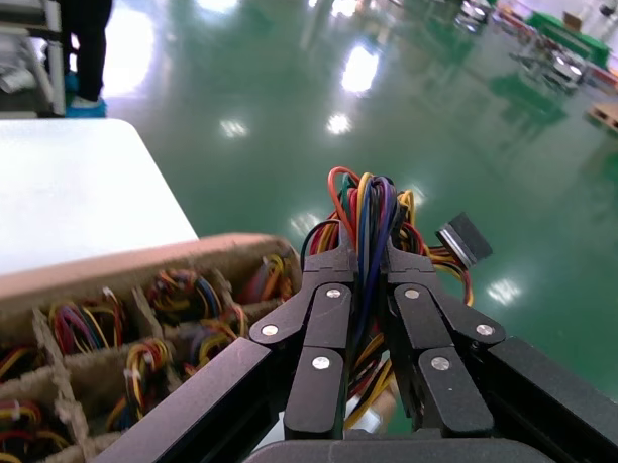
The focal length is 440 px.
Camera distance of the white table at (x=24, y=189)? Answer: 89 centimetres
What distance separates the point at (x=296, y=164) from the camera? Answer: 258 centimetres
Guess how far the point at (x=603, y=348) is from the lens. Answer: 205 centimetres
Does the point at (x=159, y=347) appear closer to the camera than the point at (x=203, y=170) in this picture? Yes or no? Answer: Yes
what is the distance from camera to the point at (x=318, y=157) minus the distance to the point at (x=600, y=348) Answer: 66 centimetres
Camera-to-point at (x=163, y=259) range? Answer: 52 centimetres
